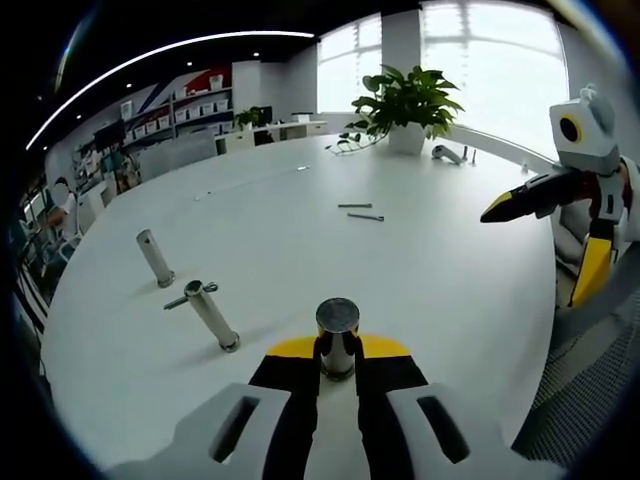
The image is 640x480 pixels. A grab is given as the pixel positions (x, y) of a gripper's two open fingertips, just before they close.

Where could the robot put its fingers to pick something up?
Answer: [[159, 331], [250, 301]]

